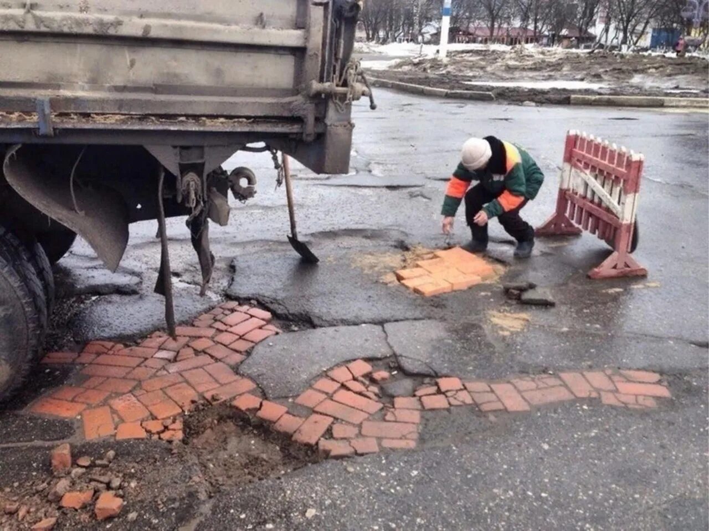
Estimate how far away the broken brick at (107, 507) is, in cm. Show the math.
Endpoints: (94, 505), (123, 505)
Actual size ~ 11.1 cm
Size in pixels = 123 - 94 = 29 px
Focal length ~ 690 px
Distance = focal length * actual size / size in pixels = 690 * 11.1 / 29 = 264.1 cm
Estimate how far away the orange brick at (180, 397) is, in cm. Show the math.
Endpoints: (169, 386), (190, 408)
Actual size ~ 15.3 cm
Size in pixels = sqrt((190 - 169)**2 + (408 - 386)**2) = 30 px
Distance = focal length * actual size / size in pixels = 690 * 15.3 / 30 = 351.9 cm
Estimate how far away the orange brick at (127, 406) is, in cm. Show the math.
Endpoints: (119, 396), (140, 420)
Actual size ~ 15.5 cm
Size in pixels = sqrt((140 - 119)**2 + (420 - 396)**2) = 32 px
Distance = focal length * actual size / size in pixels = 690 * 15.5 / 32 = 334.2 cm
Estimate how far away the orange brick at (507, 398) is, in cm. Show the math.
Endpoints: (490, 384), (529, 409)
Actual size ~ 23.8 cm
Size in pixels = sqrt((529 - 490)**2 + (409 - 384)**2) = 46 px
Distance = focal length * actual size / size in pixels = 690 * 23.8 / 46 = 357.0 cm
